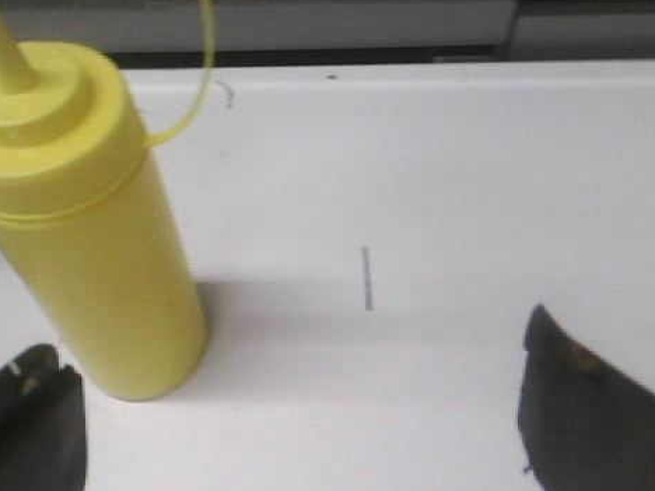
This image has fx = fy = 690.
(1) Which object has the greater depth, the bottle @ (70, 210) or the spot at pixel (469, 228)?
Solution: spot at pixel (469, 228)
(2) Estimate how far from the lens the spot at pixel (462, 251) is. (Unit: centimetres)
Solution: 37.4
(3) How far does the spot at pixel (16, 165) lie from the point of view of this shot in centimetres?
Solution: 19.1
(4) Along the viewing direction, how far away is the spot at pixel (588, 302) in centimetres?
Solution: 35.7
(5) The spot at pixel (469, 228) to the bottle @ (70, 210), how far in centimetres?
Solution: 23.5
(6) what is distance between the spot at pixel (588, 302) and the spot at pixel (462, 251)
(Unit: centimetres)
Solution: 6.5
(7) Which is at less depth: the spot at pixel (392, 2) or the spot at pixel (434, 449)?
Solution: spot at pixel (434, 449)
